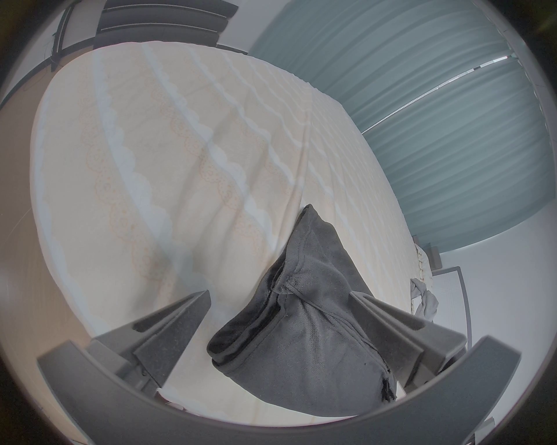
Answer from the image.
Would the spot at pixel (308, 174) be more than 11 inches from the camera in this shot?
no
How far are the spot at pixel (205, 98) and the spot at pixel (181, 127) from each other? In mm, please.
70 millimetres
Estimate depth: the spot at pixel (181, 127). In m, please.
0.113 metres
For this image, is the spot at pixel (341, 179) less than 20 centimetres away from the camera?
no
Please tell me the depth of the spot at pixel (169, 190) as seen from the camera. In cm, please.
9.4 centimetres
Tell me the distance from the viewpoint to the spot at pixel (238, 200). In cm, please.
12.9 centimetres
